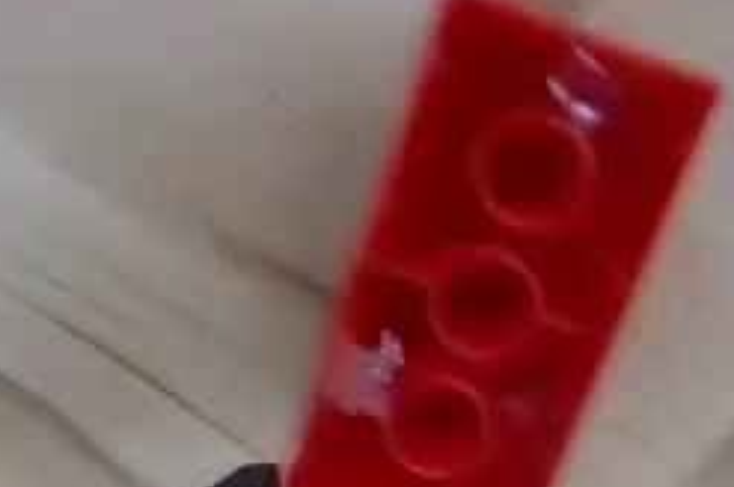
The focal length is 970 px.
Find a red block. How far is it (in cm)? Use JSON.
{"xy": [554, 123], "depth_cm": 10.5}
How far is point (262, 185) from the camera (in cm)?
12.9
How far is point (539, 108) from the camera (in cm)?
10.5
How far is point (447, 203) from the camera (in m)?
0.107
